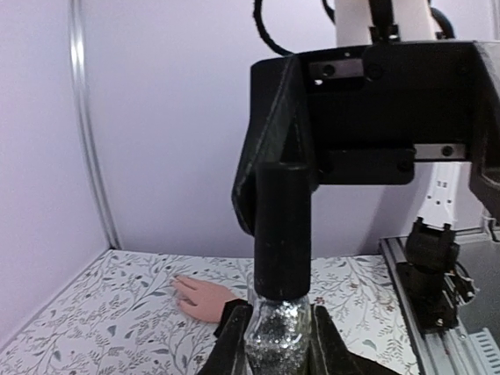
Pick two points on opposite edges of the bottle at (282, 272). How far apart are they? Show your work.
Actual span: about 1.4 cm
Edges: (254, 272), (309, 272)
Apparent span = 309 - 254 = 55 px
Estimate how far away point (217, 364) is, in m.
0.059
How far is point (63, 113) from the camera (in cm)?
60.5
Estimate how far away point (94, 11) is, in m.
0.600
